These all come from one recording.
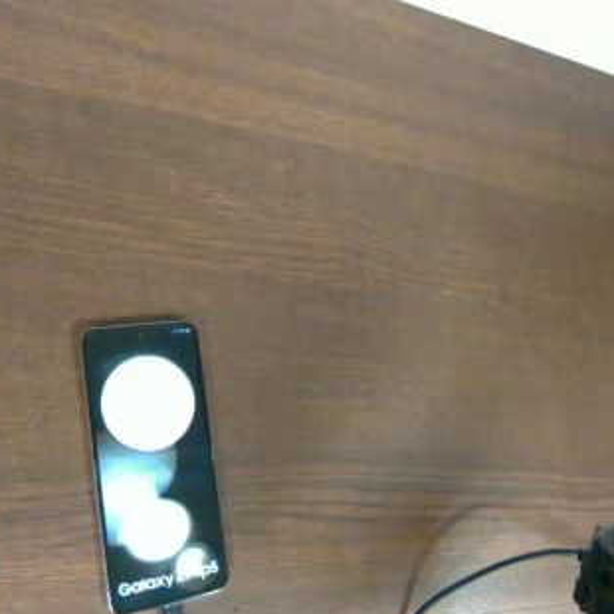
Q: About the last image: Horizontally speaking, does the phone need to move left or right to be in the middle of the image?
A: right
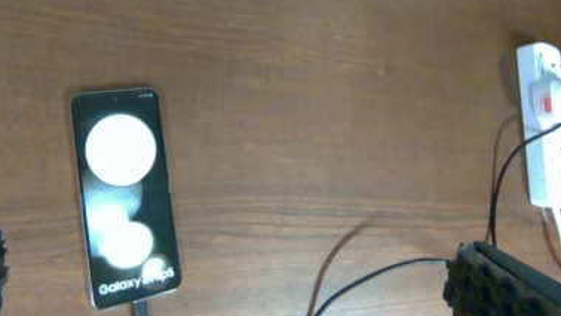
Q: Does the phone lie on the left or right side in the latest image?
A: left
